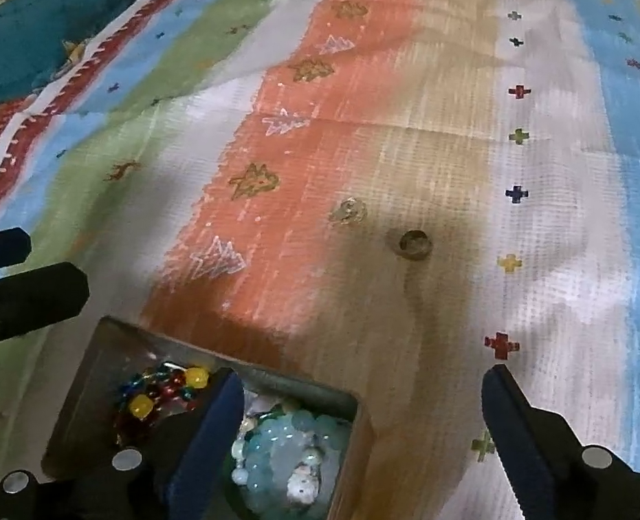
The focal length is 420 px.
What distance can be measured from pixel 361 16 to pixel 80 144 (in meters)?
0.341

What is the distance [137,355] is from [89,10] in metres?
0.652

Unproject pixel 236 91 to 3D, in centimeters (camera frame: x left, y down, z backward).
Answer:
(8.2, -15.8, -37.1)

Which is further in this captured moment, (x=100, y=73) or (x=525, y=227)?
(x=100, y=73)

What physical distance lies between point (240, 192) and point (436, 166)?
146 millimetres

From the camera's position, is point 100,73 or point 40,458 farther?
point 100,73

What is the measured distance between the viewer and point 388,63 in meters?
0.363

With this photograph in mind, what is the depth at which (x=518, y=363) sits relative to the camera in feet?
0.677

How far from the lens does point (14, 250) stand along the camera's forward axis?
17.9 centimetres

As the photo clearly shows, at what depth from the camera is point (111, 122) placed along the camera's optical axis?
40.4 centimetres

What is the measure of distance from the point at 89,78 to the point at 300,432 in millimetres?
546

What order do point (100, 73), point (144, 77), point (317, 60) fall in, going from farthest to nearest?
point (100, 73) > point (144, 77) > point (317, 60)

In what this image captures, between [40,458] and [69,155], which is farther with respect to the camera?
[69,155]

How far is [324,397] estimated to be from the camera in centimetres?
17.4

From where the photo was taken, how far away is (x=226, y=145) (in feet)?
1.127

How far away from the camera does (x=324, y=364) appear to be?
0.764 feet

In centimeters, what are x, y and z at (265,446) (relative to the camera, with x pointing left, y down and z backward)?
(3.1, 9.9, -21.0)

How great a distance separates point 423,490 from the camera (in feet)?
0.595

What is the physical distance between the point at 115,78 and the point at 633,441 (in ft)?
2.053

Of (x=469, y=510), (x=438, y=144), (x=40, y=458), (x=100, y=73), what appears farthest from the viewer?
(x=100, y=73)

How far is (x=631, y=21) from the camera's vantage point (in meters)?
0.370

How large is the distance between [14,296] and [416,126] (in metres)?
0.294

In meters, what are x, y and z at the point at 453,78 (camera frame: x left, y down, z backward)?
(-0.115, -0.164, -0.340)
